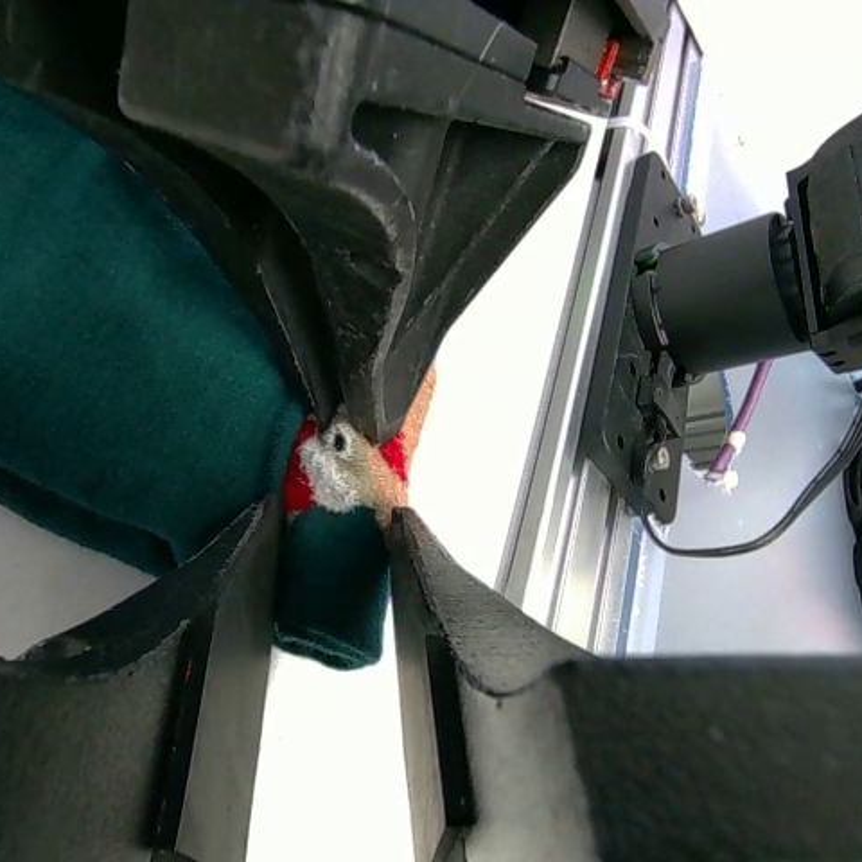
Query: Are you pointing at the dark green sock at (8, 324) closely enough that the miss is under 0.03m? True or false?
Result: False.
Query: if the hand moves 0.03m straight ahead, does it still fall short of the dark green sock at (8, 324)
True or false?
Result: False.
